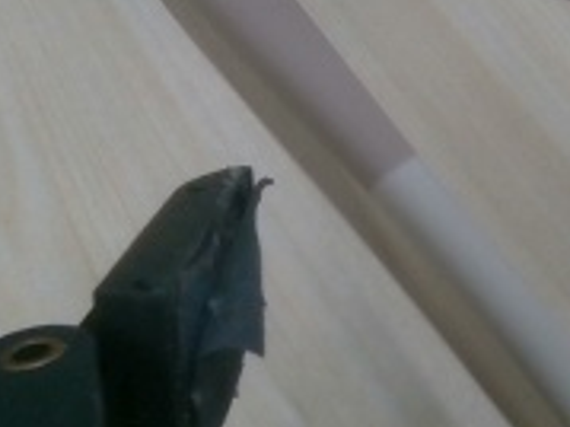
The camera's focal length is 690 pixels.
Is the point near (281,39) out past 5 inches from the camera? Yes.
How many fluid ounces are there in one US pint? 16 US fluid ounces
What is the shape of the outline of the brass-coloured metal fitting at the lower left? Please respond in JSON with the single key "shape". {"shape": "round"}
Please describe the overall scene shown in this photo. A dark gripper finger with a ragged, torn-looking covering enters from the lower left. Behind it are pale surfaces with a wood-grain pattern, crossed diagonally by a long strip or recess. Part of that strip is greyish mauve and part is whitish, and the image is somewhat blurry.
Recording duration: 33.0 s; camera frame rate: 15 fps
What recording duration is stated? 33.0 s
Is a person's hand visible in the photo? No, none is visible.
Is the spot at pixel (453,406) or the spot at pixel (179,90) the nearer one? spot at pixel (453,406)
